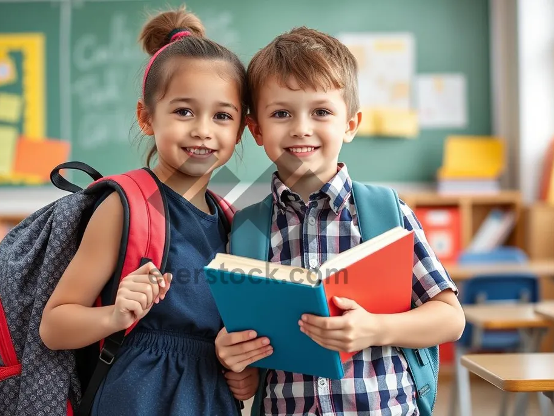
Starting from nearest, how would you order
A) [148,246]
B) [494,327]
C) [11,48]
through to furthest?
[148,246]
[494,327]
[11,48]

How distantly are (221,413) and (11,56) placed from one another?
4177 mm

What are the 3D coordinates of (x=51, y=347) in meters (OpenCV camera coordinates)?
(-0.39, 0.24, 1.14)

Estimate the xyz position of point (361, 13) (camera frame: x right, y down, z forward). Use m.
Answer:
(0.60, -1.40, 4.86)

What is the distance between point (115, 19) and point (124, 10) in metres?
0.09

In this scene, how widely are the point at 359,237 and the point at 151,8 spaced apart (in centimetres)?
373

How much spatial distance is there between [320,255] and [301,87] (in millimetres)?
320

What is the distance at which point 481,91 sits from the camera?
492 centimetres

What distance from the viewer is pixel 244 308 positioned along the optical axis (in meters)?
1.08

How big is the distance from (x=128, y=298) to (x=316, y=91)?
52cm

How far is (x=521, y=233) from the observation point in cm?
455

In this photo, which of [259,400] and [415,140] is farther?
[415,140]

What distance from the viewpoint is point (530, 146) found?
4652mm

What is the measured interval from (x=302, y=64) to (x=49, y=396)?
2.46 feet

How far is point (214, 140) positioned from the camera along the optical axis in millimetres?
1250

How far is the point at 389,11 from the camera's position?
4867 millimetres

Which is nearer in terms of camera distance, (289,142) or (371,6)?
(289,142)

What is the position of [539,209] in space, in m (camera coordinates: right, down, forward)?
(1.68, 0.01, 4.39)

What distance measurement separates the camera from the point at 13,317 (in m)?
1.17

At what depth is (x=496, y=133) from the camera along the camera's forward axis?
490 centimetres

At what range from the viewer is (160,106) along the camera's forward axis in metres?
1.27

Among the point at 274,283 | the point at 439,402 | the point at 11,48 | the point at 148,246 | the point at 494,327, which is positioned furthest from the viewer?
the point at 11,48

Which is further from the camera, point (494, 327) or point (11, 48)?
point (11, 48)
